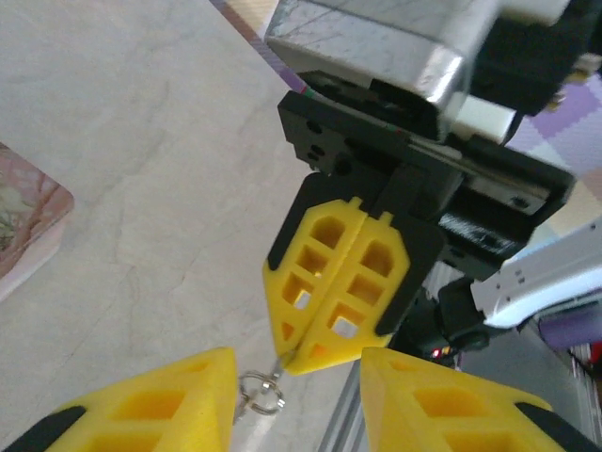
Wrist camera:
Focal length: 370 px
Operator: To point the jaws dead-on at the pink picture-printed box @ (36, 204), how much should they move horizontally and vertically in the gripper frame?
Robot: left by 0.195 metres and down by 0.033 metres
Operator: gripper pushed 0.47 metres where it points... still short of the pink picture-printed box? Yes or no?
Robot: no
